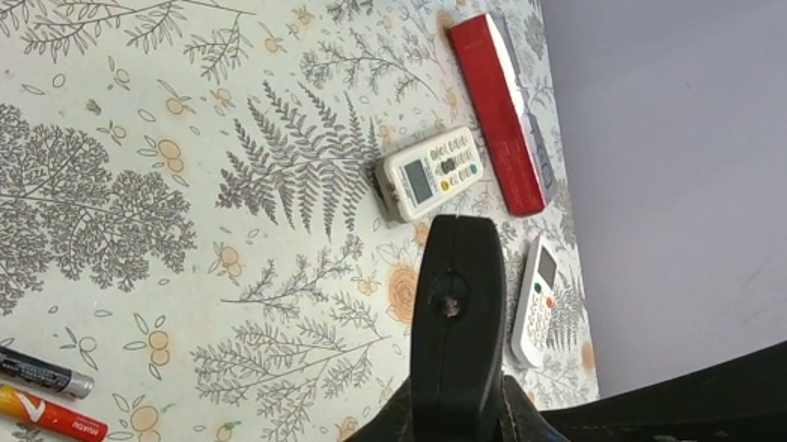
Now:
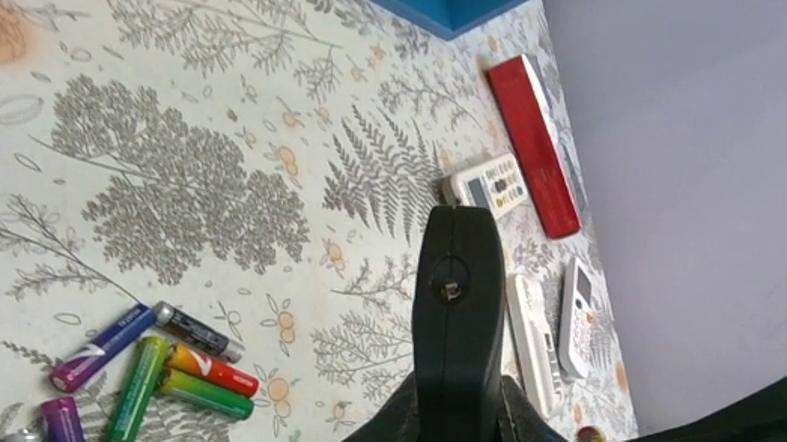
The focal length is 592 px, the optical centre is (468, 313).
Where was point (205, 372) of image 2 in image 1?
[35, 417]
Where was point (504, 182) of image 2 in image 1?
[453, 161]
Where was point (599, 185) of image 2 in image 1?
[581, 151]
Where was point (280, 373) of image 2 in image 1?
[148, 400]
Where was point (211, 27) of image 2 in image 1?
[67, 0]
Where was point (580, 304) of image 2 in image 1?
[539, 288]
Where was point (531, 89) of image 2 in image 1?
[496, 52]
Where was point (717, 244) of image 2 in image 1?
[699, 223]
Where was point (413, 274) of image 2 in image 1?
[332, 271]
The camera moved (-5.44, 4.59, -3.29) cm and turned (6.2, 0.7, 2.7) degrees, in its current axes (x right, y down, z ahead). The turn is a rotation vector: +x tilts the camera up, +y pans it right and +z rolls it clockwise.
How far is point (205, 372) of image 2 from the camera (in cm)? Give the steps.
Match in image 1: (35, 417)
Lens distortion: small
Without the rotation = (35, 417) rotated by (-6.2, -0.7, -2.7) degrees = (19, 507)
Disparity in x = 19 − 205 = -186 px
Pixels from centre = 19 − 468 = -449 px
Depth = (focal length × move right − pixels from centre × move ahead) / disparity = (592 × (-5.44) − (-449) × (-3.29)) / (-186) = (-3220.48 − 1477.21) / (-186) = -4697.69 / (-186) = 25.3 cm
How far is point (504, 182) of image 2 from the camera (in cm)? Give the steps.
Match in image 1: (453, 161)
Lens distortion: small
Without the rotation = (453, 161) rotated by (-6.2, -0.7, -2.7) degrees = (441, 229)
Disparity in x = 441 − 504 = -63 px
Pixels from centre = 441 − 468 = -27 px
Depth = (focal length × move right − pixels from centre × move ahead) / disparity = (592 × (-5.44) − (-27) × (-3.29)) / (-63) = (-3220.48 − 88.83) / (-63) = -3309.31 / (-63) = 52.5 cm
